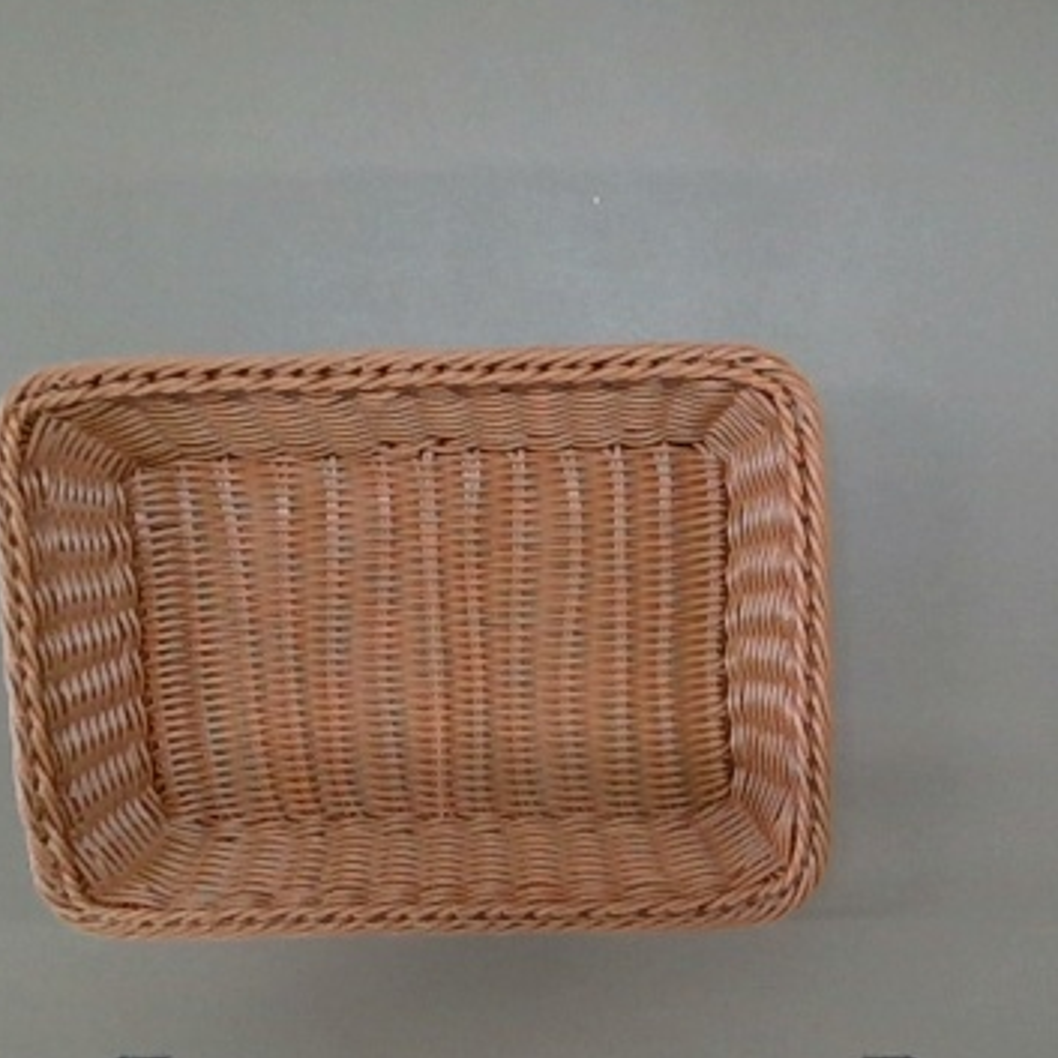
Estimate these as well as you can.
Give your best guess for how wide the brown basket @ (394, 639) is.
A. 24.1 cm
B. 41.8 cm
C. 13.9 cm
A. 24.1 cm
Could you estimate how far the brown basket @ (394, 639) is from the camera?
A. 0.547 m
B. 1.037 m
A. 0.547 m
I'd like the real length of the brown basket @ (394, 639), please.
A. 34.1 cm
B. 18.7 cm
A. 34.1 cm
